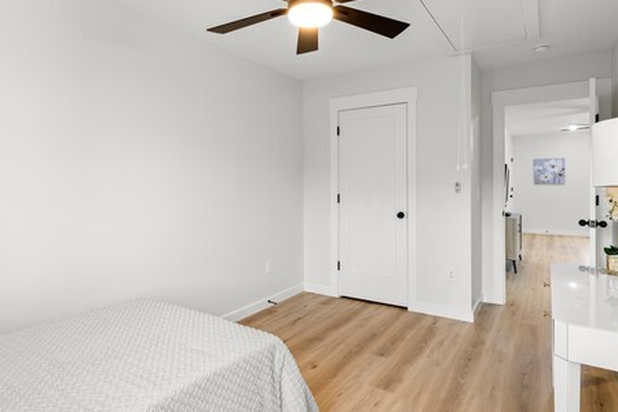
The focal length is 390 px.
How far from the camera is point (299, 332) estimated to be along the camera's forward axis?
11.1ft

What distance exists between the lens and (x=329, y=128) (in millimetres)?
4234

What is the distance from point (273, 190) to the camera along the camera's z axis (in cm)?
396

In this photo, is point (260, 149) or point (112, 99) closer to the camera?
point (112, 99)

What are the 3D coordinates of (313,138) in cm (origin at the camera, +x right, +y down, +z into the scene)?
(4, -77, 435)

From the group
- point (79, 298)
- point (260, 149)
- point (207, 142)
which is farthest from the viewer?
point (260, 149)

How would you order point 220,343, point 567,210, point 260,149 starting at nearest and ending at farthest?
1. point 220,343
2. point 260,149
3. point 567,210

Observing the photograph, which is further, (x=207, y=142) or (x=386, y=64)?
(x=386, y=64)

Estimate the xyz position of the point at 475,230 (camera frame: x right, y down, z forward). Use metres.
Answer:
(1.59, 0.22, 3.80)

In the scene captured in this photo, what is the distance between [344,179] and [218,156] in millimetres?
1488

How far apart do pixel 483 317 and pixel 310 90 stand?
113 inches

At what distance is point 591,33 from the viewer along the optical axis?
9.79 feet

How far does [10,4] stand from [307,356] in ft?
9.33

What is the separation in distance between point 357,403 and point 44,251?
1974mm

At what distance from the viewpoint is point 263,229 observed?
3.85 metres

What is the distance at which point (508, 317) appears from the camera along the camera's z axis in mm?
3762

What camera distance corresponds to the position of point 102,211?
8.13 feet

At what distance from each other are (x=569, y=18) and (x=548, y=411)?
2536 millimetres

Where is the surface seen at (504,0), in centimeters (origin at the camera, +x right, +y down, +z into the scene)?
(125, -131, 241)

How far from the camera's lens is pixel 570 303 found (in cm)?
175

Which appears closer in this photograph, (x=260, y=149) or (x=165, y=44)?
(x=165, y=44)

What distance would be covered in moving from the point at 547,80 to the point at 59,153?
411 centimetres

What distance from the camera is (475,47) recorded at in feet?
10.7
